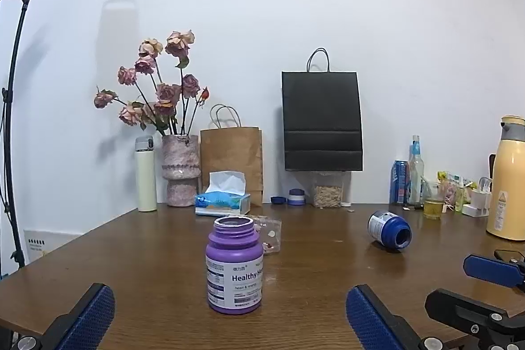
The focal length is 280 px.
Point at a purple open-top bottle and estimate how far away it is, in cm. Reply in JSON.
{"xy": [235, 251], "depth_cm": 27.3}
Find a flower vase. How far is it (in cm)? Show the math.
Location: (180, 150)
Edge pixels: (162, 170), (200, 170)
Span in the image = 200 - 162 = 38 px
Actual span ≈ 12.6 cm
Distance = focal length · actual span / span in the image = 280 · 12.6 / 38 = 92.8 cm
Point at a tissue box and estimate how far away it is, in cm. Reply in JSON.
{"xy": [212, 202], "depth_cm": 74.5}
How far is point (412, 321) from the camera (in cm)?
23.2
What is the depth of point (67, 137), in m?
1.02
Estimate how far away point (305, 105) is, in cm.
79.4
